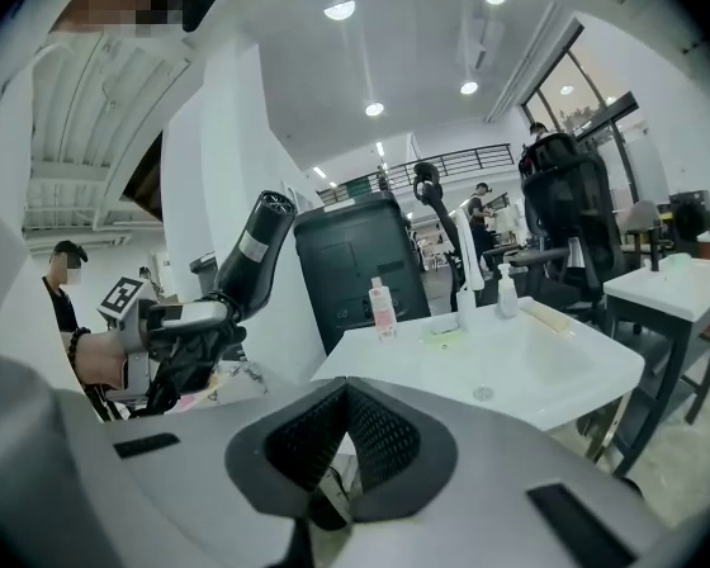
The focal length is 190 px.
(1) Is the point at (304, 198) more than 1m from where the picture was taken?
Solution: Yes.
(2) Tell me the distance from the viewpoint to the point at (311, 146).
Solution: 5.5m.
(3) What distance is the point at (212, 282) from the camera at?
Solution: 1.0m.
(4) Estimate how far the point at (304, 198) lies from the point at (307, 394) in the physical scene.
Solution: 3.3m.
(5) the point at (431, 412) further than 0.04m from cam
Solution: Yes.
